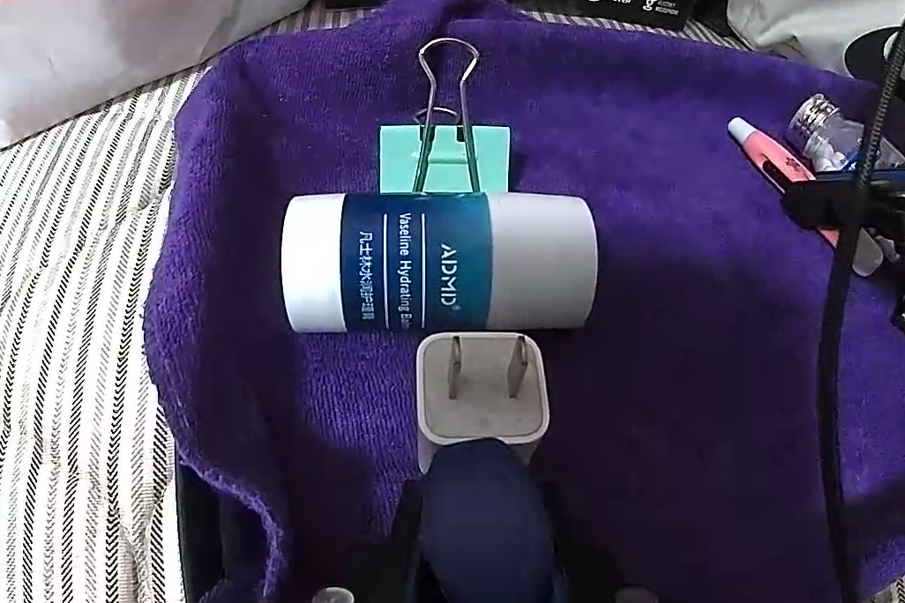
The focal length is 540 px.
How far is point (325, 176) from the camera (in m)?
0.165
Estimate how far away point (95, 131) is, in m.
0.180
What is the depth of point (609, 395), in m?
0.147
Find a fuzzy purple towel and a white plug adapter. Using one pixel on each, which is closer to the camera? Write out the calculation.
Fuzzy purple towel: pixel (676, 451), depth ≈ 14.1 cm
White plug adapter: pixel (480, 383), depth ≈ 11.2 cm
Depths: 11.2 < 14.1
Answer: white plug adapter
